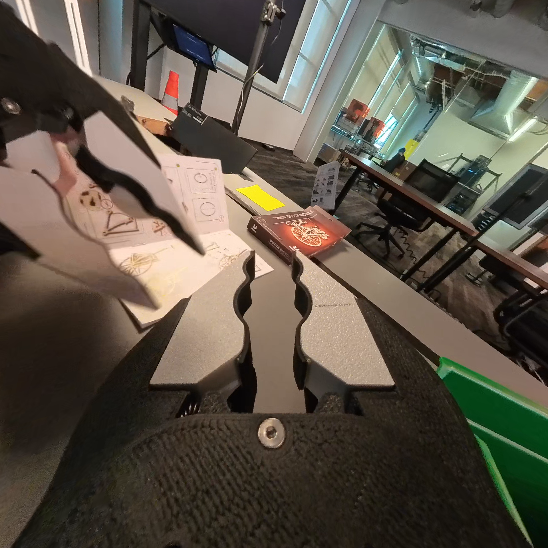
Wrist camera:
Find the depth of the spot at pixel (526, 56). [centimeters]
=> I'd say 303.9 cm.
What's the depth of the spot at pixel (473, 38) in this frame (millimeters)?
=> Somewhere near 3265 mm.
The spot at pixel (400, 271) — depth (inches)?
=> About 97.4 in.
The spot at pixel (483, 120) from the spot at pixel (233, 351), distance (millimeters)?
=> It's about 6819 mm.
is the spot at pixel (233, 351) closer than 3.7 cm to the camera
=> Nope.
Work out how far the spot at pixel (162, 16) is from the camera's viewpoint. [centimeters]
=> About 124.0 cm.
